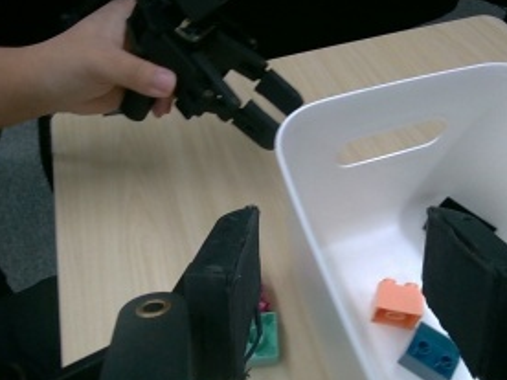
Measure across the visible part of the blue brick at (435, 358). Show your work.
Physical size ~ 3.1 cm
Edge pixels: (411, 343), (454, 370)
Size in pixels = sqrt((454 - 411)**2 + (370 - 343)**2) = 51 px
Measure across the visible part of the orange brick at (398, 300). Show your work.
Physical size ~ 3.1 cm
Edge pixels: (394, 325), (402, 283)
Size in pixels = sqrt((402 - 394)**2 + (325 - 283)**2) = 43 px
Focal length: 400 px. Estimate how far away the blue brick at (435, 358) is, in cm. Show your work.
Distance = focal length * physical size / size in pixels = 400 * 3.1 / 51 = 24.3 cm
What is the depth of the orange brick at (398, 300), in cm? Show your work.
Distance = focal length * physical size / size in pixels = 400 * 3.1 / 43 = 28.8 cm
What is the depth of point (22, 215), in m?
1.102
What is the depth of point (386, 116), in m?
0.249
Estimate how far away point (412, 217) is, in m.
0.346
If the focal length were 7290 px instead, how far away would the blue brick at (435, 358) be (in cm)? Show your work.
Distance = focal length * physical size / size in pixels = 7290 * 3.1 / 51 = 443.1 cm
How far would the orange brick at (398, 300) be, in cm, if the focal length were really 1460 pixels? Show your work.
Distance = focal length * physical size / size in pixels = 1460 * 3.1 / 43 = 105.3 cm
